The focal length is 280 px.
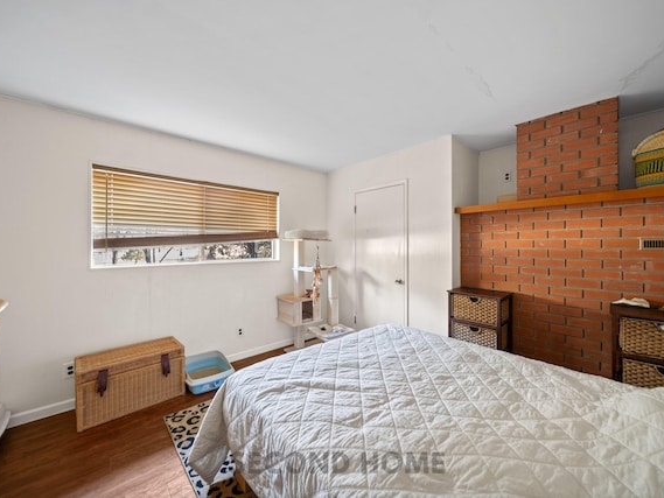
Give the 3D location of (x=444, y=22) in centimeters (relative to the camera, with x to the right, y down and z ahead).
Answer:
(56, -113, 138)

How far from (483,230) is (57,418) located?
13.2 feet

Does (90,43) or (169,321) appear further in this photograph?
(169,321)

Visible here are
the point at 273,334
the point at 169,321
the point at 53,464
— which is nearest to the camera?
the point at 53,464

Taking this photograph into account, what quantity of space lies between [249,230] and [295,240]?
0.58m

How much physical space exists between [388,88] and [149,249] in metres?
2.60

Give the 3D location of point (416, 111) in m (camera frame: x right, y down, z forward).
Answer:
(0.70, -1.14, 2.30)

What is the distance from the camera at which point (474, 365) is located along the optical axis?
1.56 meters

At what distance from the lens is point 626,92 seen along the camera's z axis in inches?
77.8

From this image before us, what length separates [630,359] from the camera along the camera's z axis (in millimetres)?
1792

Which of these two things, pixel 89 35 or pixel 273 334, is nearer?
pixel 89 35

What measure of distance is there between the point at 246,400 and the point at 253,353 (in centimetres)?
220

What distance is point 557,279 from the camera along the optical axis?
7.88 ft

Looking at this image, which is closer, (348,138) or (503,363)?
(503,363)

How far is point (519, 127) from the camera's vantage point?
2.54 meters

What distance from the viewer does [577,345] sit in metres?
2.31

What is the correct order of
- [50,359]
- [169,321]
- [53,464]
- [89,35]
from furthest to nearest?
[169,321]
[50,359]
[53,464]
[89,35]

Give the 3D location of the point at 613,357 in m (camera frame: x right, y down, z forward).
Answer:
(1.95, 0.75, 1.88)

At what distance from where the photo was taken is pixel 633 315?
5.84 ft

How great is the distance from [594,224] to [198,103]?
327 cm

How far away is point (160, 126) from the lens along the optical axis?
8.46ft

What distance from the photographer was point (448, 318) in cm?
272

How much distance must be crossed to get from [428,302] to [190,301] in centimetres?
252
